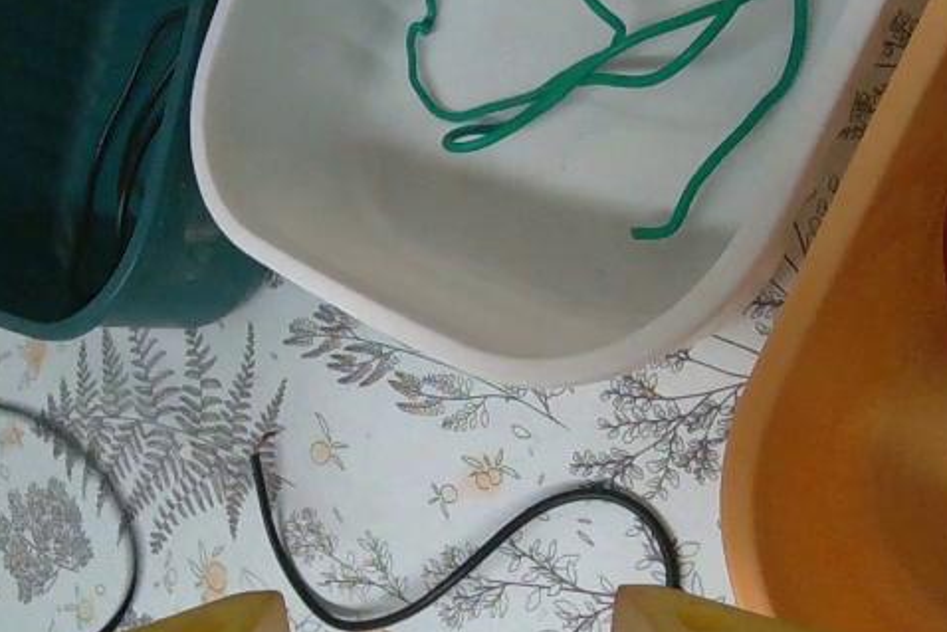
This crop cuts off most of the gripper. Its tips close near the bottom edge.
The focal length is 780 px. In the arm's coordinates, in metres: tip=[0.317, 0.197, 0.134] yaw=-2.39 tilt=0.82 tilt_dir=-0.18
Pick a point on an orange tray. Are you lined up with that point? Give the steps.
Orange tray: at (896, 502)
Spot straight below the gripper: (704, 545)
Gap right in the picture ≈ 0.043 m
Gap up in the picture ≈ 0.011 m
Picture right, in the arm's axes = (cos(yaw), sin(yaw)) = (cos(-2.39), sin(-2.39)) = (-0.731, -0.683)
Picture up, in the arm's axes = (-sin(yaw), cos(yaw)) = (0.683, -0.731)
Move = gap right × picture right + gap up × picture up = 0.043 × (-0.731, -0.683) + 0.011 × (0.683, -0.731) = (-0.024, -0.037) m
Target = tip + move = (0.317, 0.197) + (-0.024, -0.037) = (0.293, 0.160) m
Length of the move = √((-0.024)² + (-0.037)²) = 0.044 m
Lined up (within 0.02 m)? 0.044 ≥ 0.02, so no
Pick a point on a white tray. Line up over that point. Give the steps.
White tray: at (496, 258)
Spot straight below the gripper: (704, 545)
Gap right in the picture ≈ -0.054 m
Gap up in the picture ≈ 0.082 m
Picture right, in the arm's axes = (cos(yaw), sin(yaw)) = (cos(-2.39), sin(-2.39)) = (-0.731, -0.683)
Picture up, in the arm's axes = (-sin(yaw), cos(yaw)) = (0.683, -0.731)
Move = gap right × picture right + gap up × picture up = -0.054 × (-0.731, -0.683) + 0.082 × (0.683, -0.731) = (0.095, -0.023) m
Target = tip + move = (0.317, 0.197) + (0.095, -0.023) = (0.412, 0.174) m
Length of the move = √(0.095² + (-0.023)²) = 0.098 m
Lined up to begin with (within 0.02 m)? 0.098 ≥ 0.02, so no
